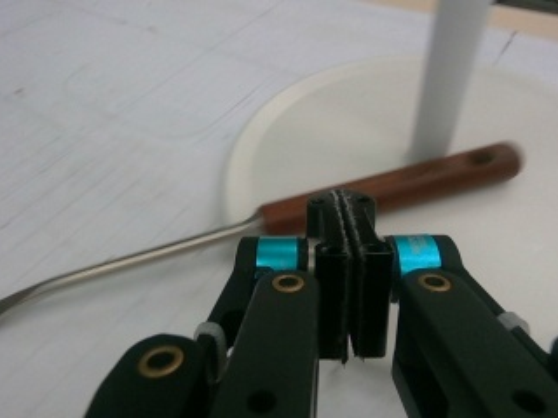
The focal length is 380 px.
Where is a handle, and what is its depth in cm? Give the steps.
Position in the image: (440, 178)
Endpoints: (386, 173), (395, 208)
Size in pixels = √((395 − 386)² + (208 − 173)²) = 36 px
Physical size ≈ 1.7 cm
Distance from the camera = focal length × physical size / size in pixels = 380 × 1.7 / 36 = 17.9 cm
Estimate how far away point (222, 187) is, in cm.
20.4
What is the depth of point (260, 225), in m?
0.167
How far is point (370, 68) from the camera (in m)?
0.245
